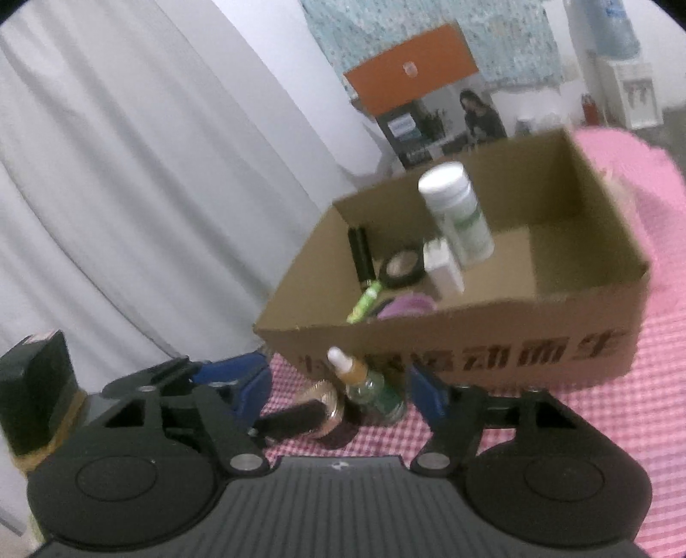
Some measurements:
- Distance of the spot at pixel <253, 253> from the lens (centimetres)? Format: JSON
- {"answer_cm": 130.0}
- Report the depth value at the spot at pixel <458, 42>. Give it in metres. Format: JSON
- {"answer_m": 0.729}
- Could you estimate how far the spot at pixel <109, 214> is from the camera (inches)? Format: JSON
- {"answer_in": 33.9}
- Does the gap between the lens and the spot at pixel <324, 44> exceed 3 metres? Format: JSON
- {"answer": false}
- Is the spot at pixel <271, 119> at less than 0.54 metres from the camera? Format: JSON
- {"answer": false}
